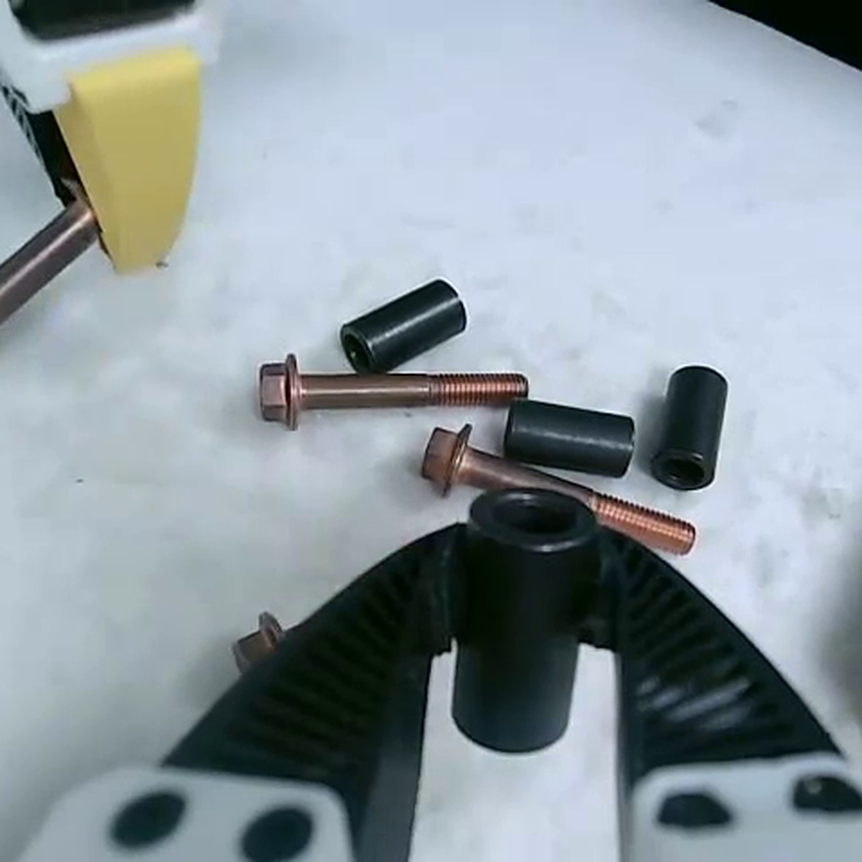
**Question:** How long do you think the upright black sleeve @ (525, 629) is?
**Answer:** Around 4 cm

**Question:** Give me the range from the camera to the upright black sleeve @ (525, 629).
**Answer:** Around 12 cm

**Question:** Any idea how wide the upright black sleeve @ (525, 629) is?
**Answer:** Around 2 cm

